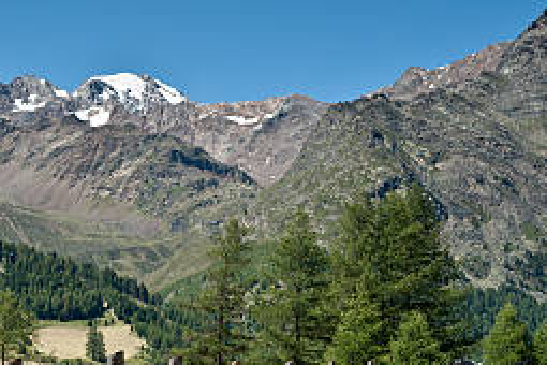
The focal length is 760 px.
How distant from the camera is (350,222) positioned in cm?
5000

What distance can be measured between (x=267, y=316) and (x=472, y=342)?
15.8m

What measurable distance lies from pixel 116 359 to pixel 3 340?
28.0 m

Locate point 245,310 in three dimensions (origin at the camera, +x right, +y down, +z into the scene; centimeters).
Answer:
(-155, 712, 4192)

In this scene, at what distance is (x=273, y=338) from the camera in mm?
43311

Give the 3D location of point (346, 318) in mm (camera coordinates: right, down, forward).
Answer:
(3894, 7597, 42635)

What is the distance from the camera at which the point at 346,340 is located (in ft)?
138

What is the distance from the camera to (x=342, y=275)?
1915 inches

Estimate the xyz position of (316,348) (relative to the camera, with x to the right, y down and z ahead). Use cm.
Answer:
(242, 972, 4445)

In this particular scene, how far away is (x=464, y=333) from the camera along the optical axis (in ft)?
165

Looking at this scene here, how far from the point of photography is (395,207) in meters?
48.6

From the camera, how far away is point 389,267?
4841cm

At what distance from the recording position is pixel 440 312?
49.1 m

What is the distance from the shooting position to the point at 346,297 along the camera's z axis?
157 ft
